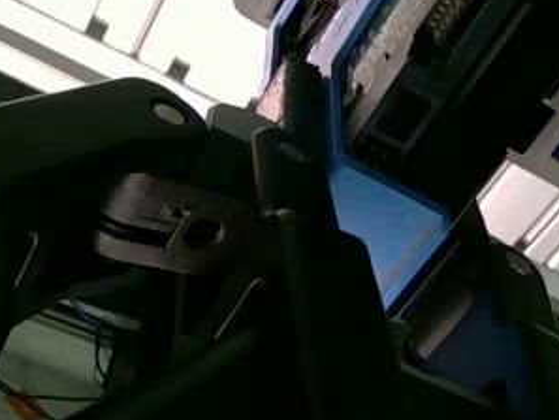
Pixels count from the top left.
Find the distance between the point at 343,96 and the camera. In m, please. -> approx. 0.15 m
I want to know how far the point at 174,14 is from the camera. In m, please. -> approx. 0.33 m
Between the point at 300,185 and the point at 23,32, how much farther out is the latter (m)? -> approx. 0.23 m
